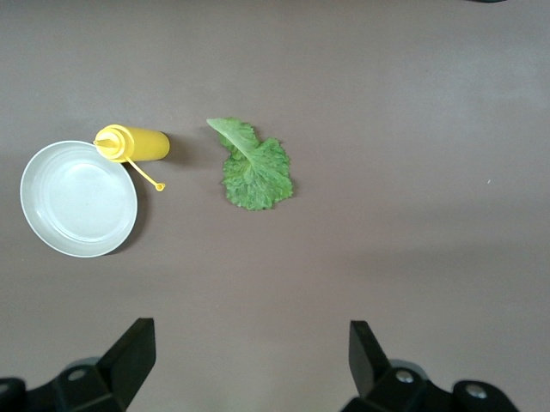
(1) How far must I push the gripper forward so the fingertips line up with the yellow squeeze bottle?
Solution: 0.262 m ahead.
(2) Calculate the end-effector-frame translation, excluding approach, that aligns the gripper with the yellow squeeze bottle.
Solution: Roughly 0.179 m left and 0.109 m up.
(3) Looking down the gripper's axis, how far ahead of the tips is the green lettuce leaf?
Solution: Estimated 0.389 m.
(4) am I lined up on the green lettuce leaf to within 0.03 m
Reply YES or NO.
Solution: NO.
